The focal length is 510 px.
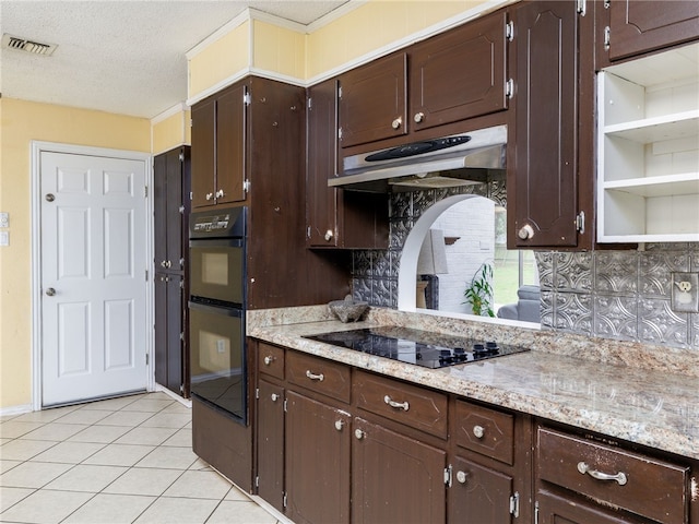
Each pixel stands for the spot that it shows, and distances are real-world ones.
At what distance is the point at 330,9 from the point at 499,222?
3.71m

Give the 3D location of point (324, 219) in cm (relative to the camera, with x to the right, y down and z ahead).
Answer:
(-13, -22, 271)

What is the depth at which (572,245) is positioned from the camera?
166 centimetres

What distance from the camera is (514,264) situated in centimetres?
596

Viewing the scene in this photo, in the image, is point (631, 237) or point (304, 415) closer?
point (631, 237)

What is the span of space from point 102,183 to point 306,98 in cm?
255

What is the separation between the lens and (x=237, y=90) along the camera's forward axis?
2.74 meters

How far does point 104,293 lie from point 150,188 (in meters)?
1.03

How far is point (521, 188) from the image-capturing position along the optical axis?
180 centimetres

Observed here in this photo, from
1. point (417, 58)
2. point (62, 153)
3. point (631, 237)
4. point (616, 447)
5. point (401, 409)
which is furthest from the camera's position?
point (62, 153)

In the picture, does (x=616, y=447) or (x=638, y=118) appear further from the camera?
(x=638, y=118)

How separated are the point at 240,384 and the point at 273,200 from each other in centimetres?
99

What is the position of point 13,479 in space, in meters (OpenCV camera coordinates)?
(-1.95, 1.27, 2.98)

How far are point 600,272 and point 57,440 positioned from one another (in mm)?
3637

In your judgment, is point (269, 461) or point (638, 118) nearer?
point (638, 118)

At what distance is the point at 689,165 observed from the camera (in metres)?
1.68

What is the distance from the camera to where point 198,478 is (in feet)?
9.84

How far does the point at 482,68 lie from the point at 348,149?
819 mm

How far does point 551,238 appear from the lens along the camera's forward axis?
1.71 metres

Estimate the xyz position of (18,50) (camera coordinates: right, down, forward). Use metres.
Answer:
(-2.01, -1.28, 3.11)

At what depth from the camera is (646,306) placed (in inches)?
69.3

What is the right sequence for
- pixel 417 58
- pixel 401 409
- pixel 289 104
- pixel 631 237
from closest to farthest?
pixel 631 237 → pixel 401 409 → pixel 417 58 → pixel 289 104

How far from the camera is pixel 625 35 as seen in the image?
1527mm
